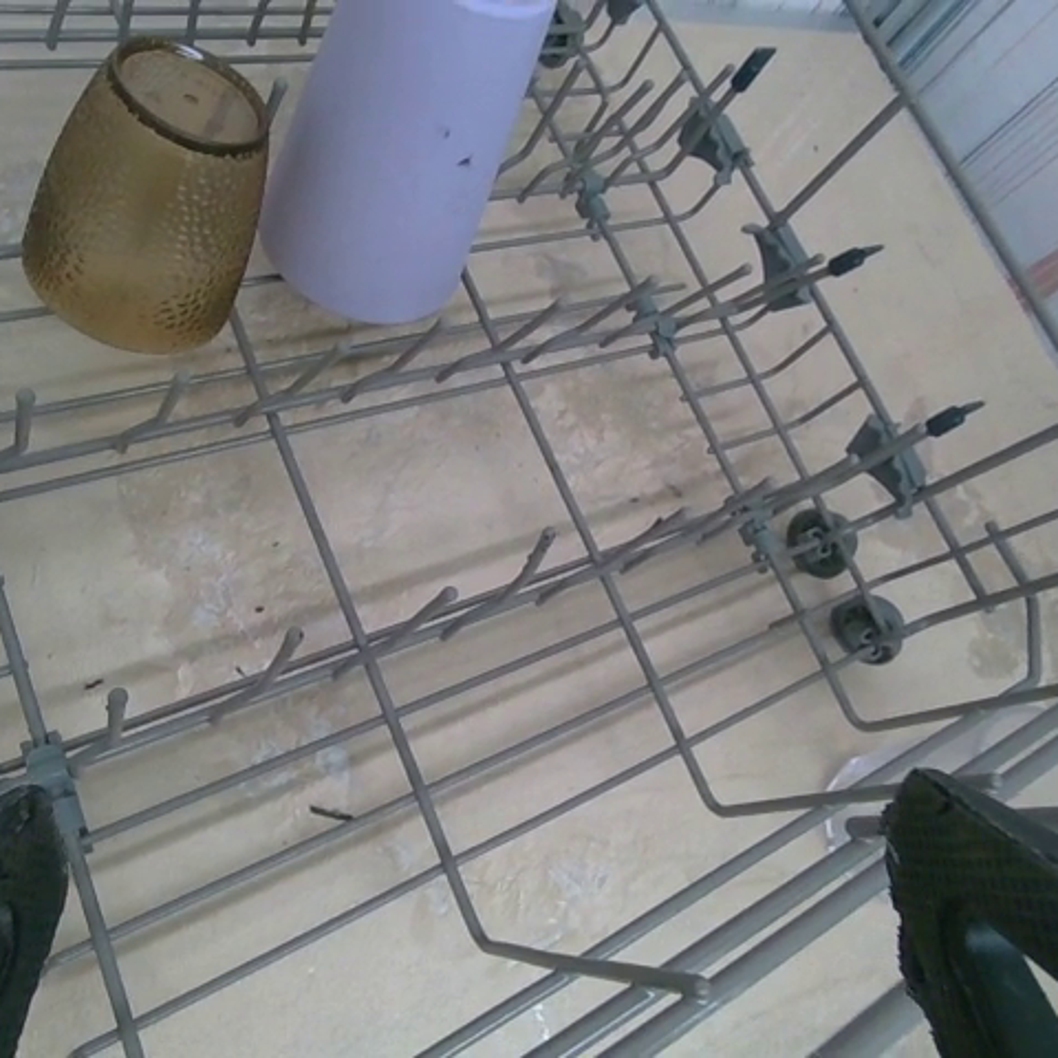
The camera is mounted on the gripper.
Quick one: depth of the amber cup (centimeters)? Answer: approximately 26.2 centimetres
real length of the amber cup (centimeters)? Answer: approximately 9.8 centimetres
